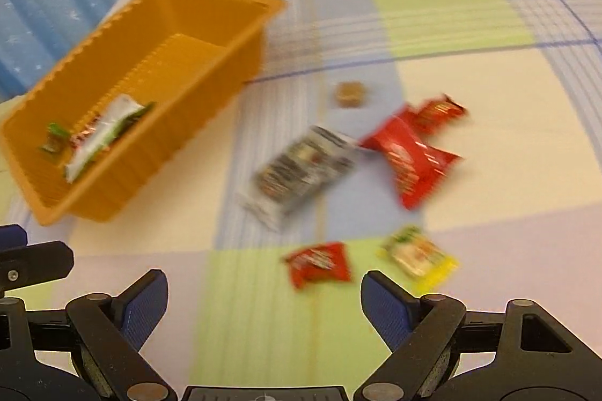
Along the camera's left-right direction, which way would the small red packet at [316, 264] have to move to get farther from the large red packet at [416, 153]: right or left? left
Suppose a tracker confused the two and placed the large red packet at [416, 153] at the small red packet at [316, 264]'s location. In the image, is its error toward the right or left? left
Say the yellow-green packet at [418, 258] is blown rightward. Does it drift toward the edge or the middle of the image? the edge
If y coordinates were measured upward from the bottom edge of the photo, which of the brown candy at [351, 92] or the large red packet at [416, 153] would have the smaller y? the large red packet
